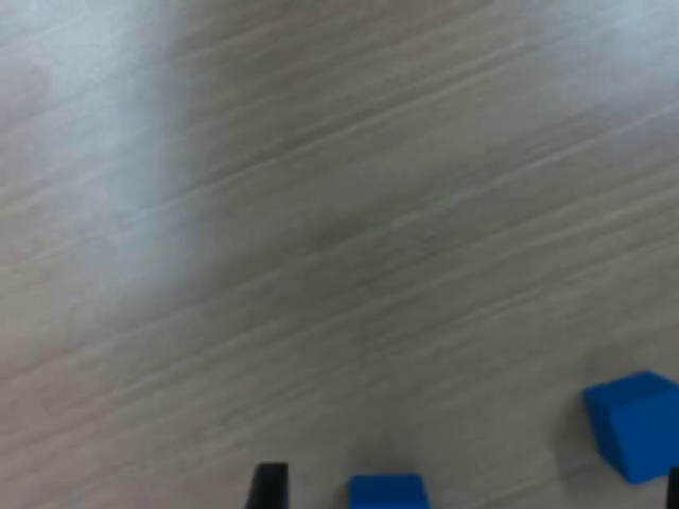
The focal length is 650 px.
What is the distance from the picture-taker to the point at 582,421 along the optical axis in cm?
23.2

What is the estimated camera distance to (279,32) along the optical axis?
0.757ft

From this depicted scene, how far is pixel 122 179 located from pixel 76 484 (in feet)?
0.360

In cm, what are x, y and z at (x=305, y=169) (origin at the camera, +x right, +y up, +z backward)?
(-1.2, 3.1, -23.2)

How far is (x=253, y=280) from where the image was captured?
0.762 feet

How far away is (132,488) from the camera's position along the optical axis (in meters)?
0.234

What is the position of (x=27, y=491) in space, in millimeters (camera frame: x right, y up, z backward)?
(-111, -84, -234)

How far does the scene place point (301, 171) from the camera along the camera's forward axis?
0.760 ft

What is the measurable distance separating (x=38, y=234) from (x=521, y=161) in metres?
0.173

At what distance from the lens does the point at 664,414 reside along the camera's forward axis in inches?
8.17

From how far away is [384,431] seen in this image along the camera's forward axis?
0.764 feet

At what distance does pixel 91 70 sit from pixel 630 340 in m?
0.213

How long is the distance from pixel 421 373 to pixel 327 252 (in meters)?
0.055

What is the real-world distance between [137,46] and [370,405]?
0.152 metres

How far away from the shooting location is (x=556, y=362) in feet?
0.762

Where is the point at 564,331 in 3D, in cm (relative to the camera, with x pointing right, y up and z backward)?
(8.1, -2.7, -23.2)

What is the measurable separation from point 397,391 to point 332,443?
0.098 ft

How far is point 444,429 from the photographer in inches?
9.17
